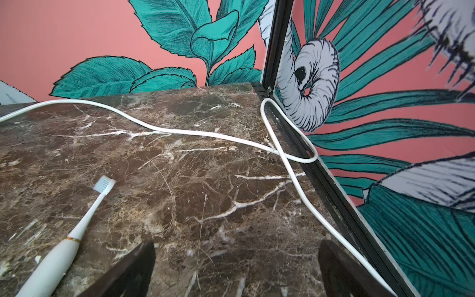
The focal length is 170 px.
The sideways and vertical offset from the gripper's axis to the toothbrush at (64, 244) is 184 mm to the left and 74 mm down.
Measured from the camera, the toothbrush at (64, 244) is 178 mm away.
